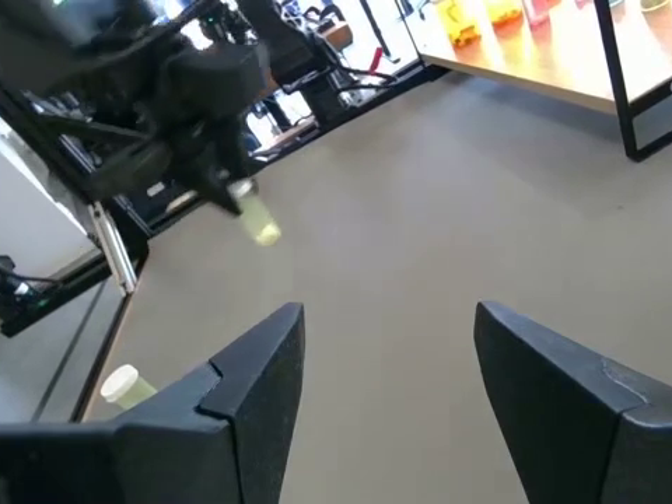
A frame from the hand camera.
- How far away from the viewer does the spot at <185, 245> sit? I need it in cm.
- It's about 63.8 cm away.
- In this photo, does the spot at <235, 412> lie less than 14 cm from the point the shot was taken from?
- yes
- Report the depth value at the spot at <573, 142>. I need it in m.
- Estimated at 0.363 m.
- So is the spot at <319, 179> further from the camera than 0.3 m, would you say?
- yes
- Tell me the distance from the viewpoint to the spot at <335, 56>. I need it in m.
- I'd estimate 0.639 m.
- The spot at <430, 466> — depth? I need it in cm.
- Approximately 22.1 cm.
